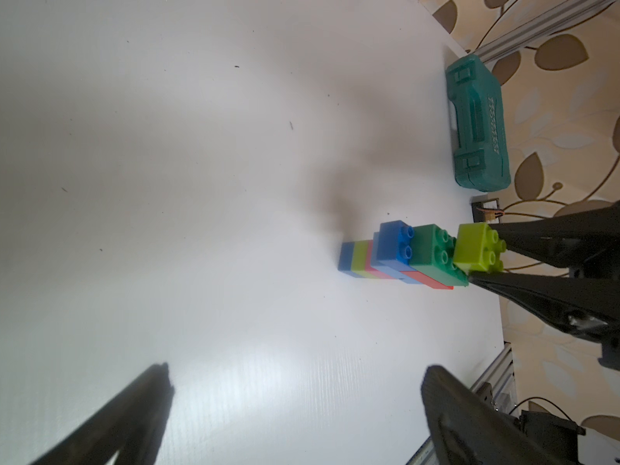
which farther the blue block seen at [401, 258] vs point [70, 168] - the blue block seen at [401, 258]
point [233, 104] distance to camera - 22 cm
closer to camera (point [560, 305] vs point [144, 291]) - point [144, 291]
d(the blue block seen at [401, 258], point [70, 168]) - 24 cm
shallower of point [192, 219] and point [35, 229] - point [35, 229]
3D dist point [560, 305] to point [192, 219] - 28 cm
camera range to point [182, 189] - 19 cm
